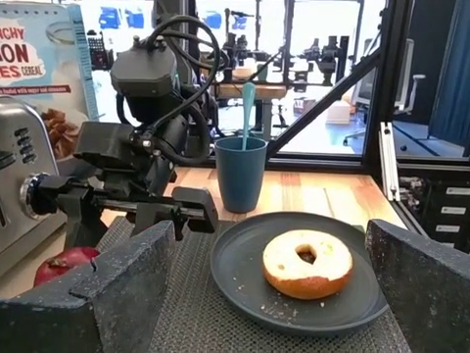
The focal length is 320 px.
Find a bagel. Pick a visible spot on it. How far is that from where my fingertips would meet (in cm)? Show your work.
Where the fingertips would meet: at (271, 235), depth ≈ 11.0 cm
Bagel: at (318, 273), depth ≈ 31.1 cm
Forward = object depth - fingertip depth = 31.1 - 11.0 = 20.1 cm
Right of the fingertips ≈ 6.5 cm
Down from the fingertips ≈ 7.3 cm
Distance = sqrt(forward^2 + right^2 + down^2) = sqrt(20.1^2 + 6.5^2 + 7.3^2) = 22.4 cm
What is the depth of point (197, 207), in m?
0.298
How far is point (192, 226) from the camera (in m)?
0.319
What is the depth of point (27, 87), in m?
0.447
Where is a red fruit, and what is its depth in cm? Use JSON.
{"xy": [74, 256], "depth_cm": 24.9}
